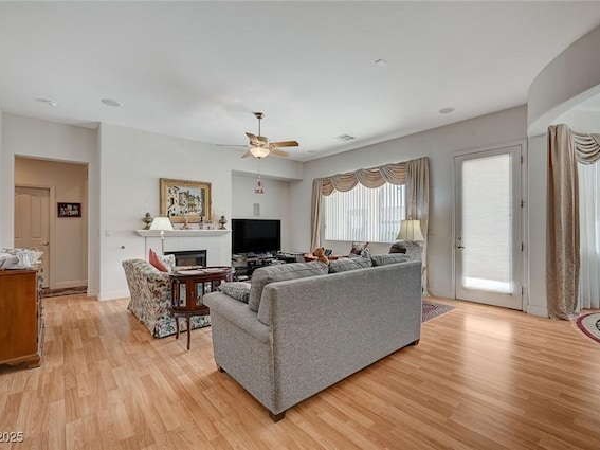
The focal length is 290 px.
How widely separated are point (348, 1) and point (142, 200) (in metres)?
4.71

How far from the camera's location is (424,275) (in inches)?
207

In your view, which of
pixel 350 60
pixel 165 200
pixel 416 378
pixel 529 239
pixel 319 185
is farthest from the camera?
pixel 319 185

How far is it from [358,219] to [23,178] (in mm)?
6848

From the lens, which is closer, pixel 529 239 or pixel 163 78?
pixel 163 78

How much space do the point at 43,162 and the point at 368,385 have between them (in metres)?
7.17

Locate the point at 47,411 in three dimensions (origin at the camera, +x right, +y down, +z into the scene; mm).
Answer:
(-1736, 1280, 1987)

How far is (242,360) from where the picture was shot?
6.95 feet

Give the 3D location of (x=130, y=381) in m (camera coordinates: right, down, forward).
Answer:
(-1.39, 1.29, 2.37)

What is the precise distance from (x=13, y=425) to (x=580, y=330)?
5431mm

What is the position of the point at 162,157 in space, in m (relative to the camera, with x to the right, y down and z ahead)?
(-2.65, -1.30, 5.56)

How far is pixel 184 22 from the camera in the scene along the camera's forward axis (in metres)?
2.48

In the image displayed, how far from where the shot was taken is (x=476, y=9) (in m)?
2.30

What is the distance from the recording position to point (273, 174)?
732 centimetres

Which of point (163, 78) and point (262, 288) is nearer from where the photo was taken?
point (262, 288)

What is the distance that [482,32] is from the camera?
8.46 ft

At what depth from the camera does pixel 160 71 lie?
3261 millimetres

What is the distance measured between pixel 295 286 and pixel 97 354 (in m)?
2.37

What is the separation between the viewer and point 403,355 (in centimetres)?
285

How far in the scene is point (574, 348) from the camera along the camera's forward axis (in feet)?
9.59

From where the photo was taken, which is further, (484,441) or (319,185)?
(319,185)

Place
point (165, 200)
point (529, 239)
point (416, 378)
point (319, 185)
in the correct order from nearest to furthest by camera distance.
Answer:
point (416, 378)
point (529, 239)
point (165, 200)
point (319, 185)

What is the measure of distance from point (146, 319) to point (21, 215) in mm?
4364
